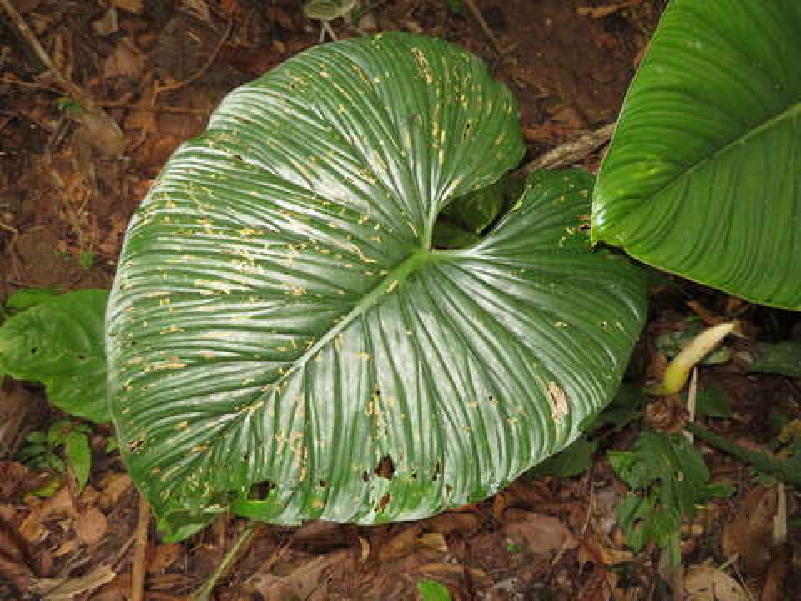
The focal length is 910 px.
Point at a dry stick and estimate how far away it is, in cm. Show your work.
Location: (571, 151)
Endpoints: (523, 172), (613, 131)
Span in pixels = sqrt((613 - 523)**2 + (172 - 131)**2) = 99 px
Real span ~ 8.1 cm
Depth = focal length * real span / span in pixels = 910 * 8.1 / 99 = 74.5 cm
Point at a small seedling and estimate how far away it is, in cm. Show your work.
Location: (661, 489)
Endpoints: (653, 541), (671, 436)
Span in pixels = sqrt((671 - 653)**2 + (541 - 436)**2) = 107 px
Real span ~ 8.5 cm
Depth = focal length * real span / span in pixels = 910 * 8.5 / 107 = 72.3 cm
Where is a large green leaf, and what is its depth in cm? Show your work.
Location: (357, 299)
Endpoints: (117, 419), (588, 189)
Span in pixels = sqrt((588 - 117)**2 + (419 - 189)**2) = 524 px
Real span ~ 33.3 cm
Depth = focal length * real span / span in pixels = 910 * 33.3 / 524 = 57.8 cm
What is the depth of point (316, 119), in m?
0.608
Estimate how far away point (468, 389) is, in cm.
57.7
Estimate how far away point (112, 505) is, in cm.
75.0
